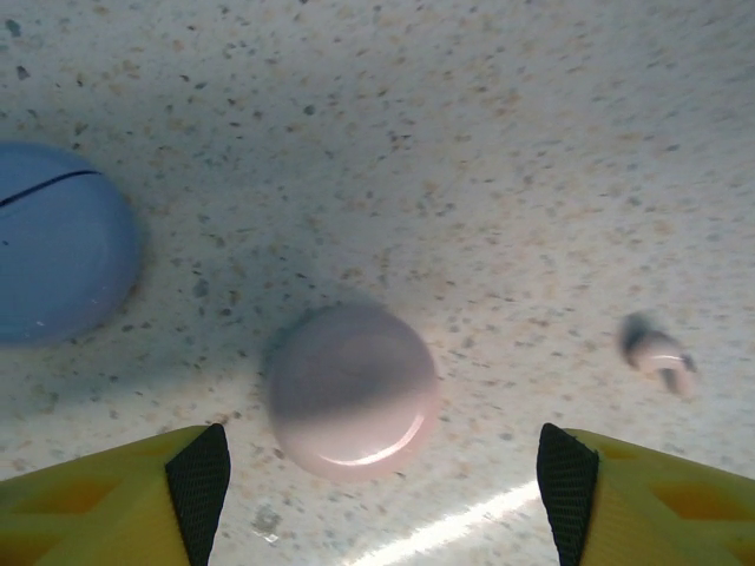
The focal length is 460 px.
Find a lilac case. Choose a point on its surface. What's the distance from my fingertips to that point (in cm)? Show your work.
Where the fingertips would meet: at (383, 451), depth ≈ 9.3 cm
Lilac case: at (53, 242), depth ≈ 10.6 cm
Ahead = object depth - fingertip depth = 10.6 - 9.3 = 1.3 cm
Right of the fingertips ≈ -7.7 cm
Down from the fingertips ≈ -4.4 cm
Straight-line distance = sqrt(ahead^2 + right^2 + down^2) = sqrt(1.3^2 + (-7.7)^2 + (-4.4)^2) = 9.0 cm
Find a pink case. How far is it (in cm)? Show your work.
Location: (352, 390)
Edge pixels: (265, 397), (439, 384)
Apparent span = sqrt((439 - 265)^2 + (397 - 384)^2) = 174 px
Physical span ≈ 4.9 cm
Depth = focal length * physical span / apparent span = 460 * 4.9 / 174 = 13.0 cm
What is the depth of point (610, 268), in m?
0.167
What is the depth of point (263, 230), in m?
0.137
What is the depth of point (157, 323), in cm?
13.0
